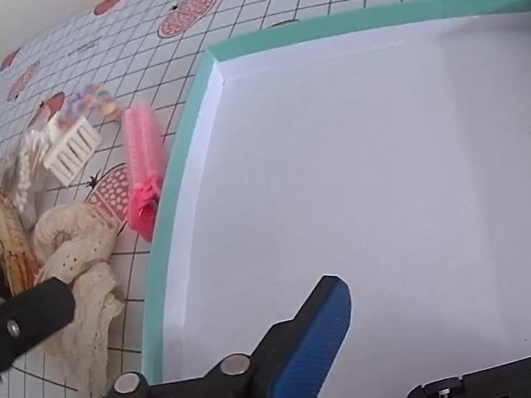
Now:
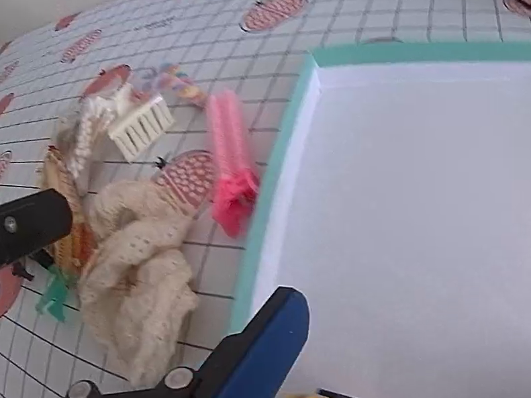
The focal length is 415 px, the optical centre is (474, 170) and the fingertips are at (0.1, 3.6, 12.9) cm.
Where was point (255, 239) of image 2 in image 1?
[160, 241]
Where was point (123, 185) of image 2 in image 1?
[58, 209]
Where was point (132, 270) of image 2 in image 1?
[69, 288]
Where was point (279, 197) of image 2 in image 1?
[184, 198]
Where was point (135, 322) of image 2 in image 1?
[73, 335]
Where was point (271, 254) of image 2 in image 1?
[181, 254]
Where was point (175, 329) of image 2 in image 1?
[104, 336]
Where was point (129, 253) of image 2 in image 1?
[61, 272]
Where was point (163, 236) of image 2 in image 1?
[90, 252]
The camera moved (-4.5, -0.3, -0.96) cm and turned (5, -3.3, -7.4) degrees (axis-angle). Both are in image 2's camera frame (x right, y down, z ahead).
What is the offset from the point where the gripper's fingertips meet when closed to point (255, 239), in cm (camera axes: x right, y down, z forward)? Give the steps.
Same point in image 1: (160, 241)
Lens distortion: too large to triangulate
Depth by eye ≈ 16.8 cm
Right of the camera ≈ -10.0 cm
Down from the camera ≈ 3.1 cm
From the fingertips = (right, down, depth) − fingertips = (-10.0, 3.1, 16.8) − (0.1, 3.6, 12.9) = (-10.1, -0.5, 3.9) cm
If I closed now, would that point be between the fingertips? no
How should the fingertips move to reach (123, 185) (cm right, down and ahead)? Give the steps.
Same point in image 1: (58, 209)
Lens distortion: too large to triangulate
Depth by eye ≈ 18.0 cm
Right of the camera ≈ -20.8 cm
Down from the camera ≈ 0.9 cm
From the fingertips = (right, down, depth) − fingertips = (-20.8, 0.9, 18.0) − (0.1, 3.6, 12.9) = (-20.9, -2.7, 5.1) cm
If I closed now, would that point be between the fingertips? no
